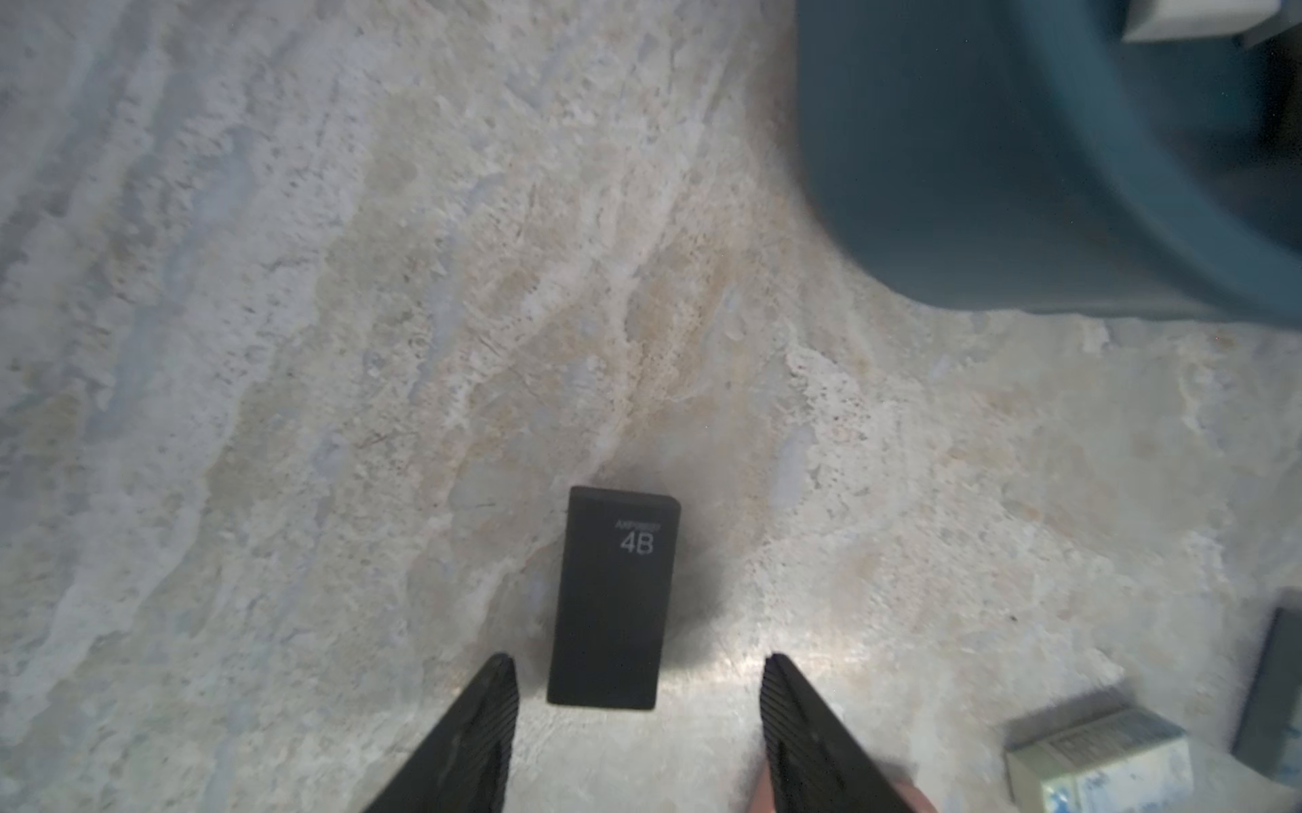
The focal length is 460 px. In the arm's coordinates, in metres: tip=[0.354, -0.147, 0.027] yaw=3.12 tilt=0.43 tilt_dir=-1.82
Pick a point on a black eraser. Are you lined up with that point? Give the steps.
Black eraser: pixel (612, 599)
Where the gripper would land: (640, 655)
Error right in the picture ≈ -0.006 m
Error up in the picture ≈ 0.012 m
Picture right, in the arm's axes = (cos(yaw), sin(yaw)) = (cos(3.12), sin(3.12)) = (-1.000, 0.022)
Picture up, in the arm's axes = (-sin(yaw), cos(yaw)) = (-0.022, -1.000)
Move = error right × picture right + error up × picture up = -0.006 × (-1.000, 0.022) + 0.012 × (-0.022, -1.000) = (0.006, -0.012) m
New position = tip + move = (0.354, -0.147) + (0.006, -0.012) = (0.360, -0.159) m
Distance to move = √(0.006² + (-0.012)²) = 0.013 m
Lined up (within 0.02 m)? 0.013 < 0.02, so yes
